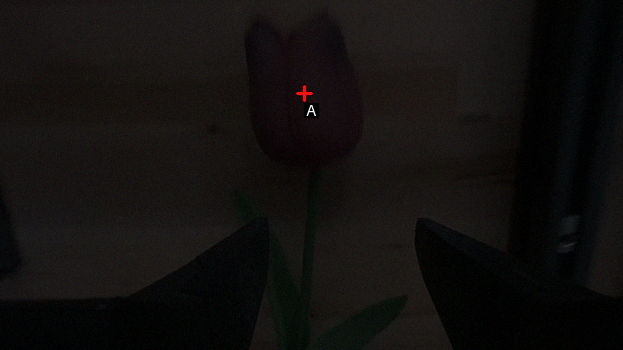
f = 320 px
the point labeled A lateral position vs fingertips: left 1.4 centimetres
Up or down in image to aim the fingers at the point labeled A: up
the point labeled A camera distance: 8.8 centimetres
